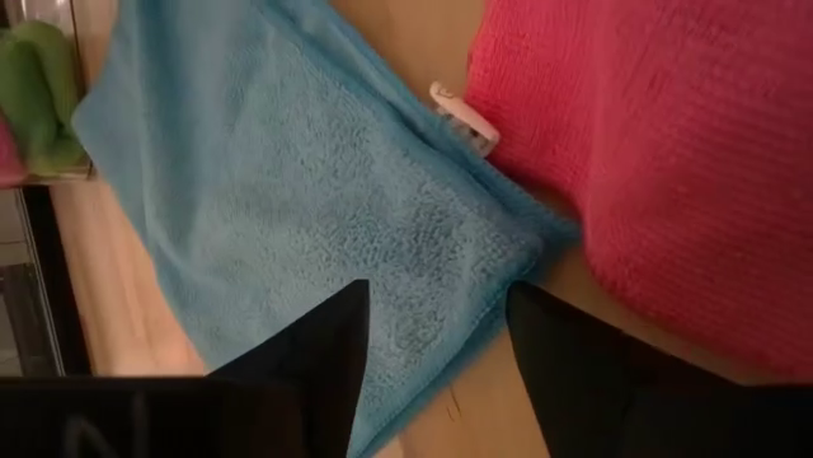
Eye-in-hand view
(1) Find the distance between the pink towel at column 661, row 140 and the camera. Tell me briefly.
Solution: About 7.7 centimetres.
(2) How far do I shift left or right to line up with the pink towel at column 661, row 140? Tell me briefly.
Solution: Approximately 3.7 centimetres right.
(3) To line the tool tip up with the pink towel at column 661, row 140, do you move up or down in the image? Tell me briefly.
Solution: I'd say up.
